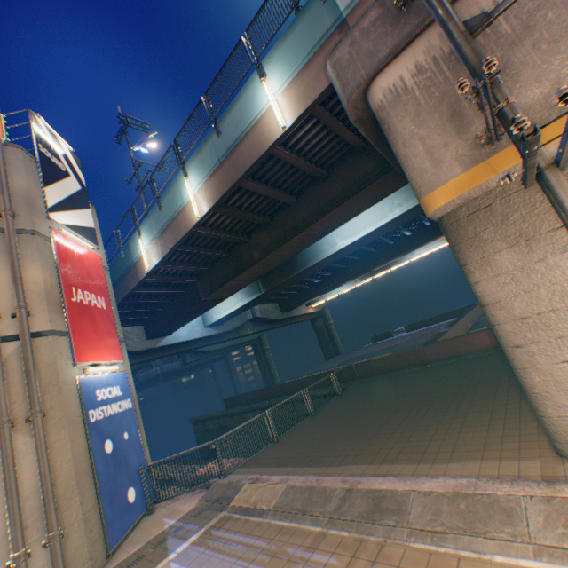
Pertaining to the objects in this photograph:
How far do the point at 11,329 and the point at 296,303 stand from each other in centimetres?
2827

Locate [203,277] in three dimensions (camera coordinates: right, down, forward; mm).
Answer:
(-4958, -411, 17531)

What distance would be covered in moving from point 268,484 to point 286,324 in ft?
99.3

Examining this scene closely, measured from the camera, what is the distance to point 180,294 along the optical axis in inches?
762

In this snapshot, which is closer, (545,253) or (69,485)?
(545,253)

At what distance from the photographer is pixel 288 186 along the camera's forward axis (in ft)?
39.2

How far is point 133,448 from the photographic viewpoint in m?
9.20

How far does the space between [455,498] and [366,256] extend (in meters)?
25.0

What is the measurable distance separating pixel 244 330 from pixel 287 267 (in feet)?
47.3

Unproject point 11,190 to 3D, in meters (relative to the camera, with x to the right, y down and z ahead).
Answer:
(-7.80, -2.68, 8.12)

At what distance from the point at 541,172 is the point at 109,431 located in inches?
434

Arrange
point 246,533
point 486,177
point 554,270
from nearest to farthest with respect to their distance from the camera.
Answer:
point 554,270 → point 486,177 → point 246,533

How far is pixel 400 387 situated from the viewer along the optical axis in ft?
39.5

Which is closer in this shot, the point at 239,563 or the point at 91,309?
the point at 239,563

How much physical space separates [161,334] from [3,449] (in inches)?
702

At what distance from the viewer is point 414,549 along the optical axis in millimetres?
4078

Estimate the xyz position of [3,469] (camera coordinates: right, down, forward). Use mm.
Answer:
(-5923, 3902, 5988)

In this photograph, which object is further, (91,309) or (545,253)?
(91,309)

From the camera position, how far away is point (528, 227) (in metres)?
4.63

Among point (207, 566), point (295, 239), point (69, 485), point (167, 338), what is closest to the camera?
point (207, 566)

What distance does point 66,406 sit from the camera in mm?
7113

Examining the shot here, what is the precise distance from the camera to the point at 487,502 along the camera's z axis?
4.18 meters

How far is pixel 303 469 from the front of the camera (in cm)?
754
